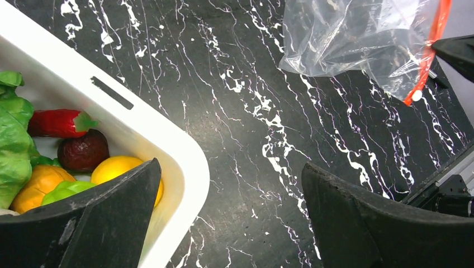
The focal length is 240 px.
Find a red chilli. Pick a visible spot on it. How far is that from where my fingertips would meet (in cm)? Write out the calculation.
Where the fingertips would meet: pixel (229, 166), depth ≈ 14.9 cm
Red chilli: pixel (63, 123), depth ≈ 23.3 cm
Ahead = object depth - fingertip depth = 23.3 - 14.9 = 8.4 cm
Right of the fingertips ≈ -16.3 cm
Down from the fingertips ≈ -3.2 cm
Total distance = √(ahead² + right² + down²) = √(8.4² + (-16.3)² + (-3.2)²) = 18.6 cm
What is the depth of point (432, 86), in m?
0.553
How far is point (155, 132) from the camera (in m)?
0.188
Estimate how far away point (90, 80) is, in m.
0.179
